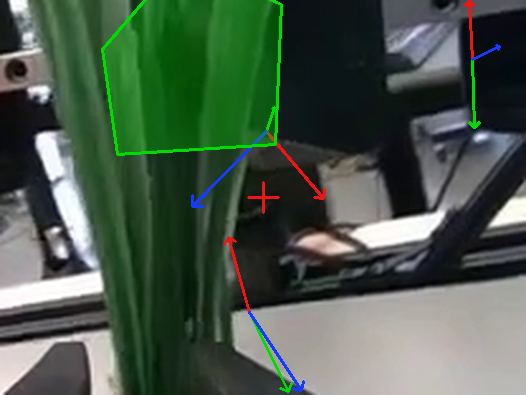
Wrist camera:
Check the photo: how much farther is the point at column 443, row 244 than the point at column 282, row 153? roughly 51cm
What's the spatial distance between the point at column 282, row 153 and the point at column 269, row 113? roughly 1cm
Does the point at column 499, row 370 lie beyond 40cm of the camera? yes
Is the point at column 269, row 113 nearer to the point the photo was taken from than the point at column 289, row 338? yes
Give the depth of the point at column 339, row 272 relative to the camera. roughly 74cm
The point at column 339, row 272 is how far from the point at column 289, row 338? roughly 10cm
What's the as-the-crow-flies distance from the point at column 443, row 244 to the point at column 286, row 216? roughly 14cm
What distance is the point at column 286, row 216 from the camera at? roughly 77cm
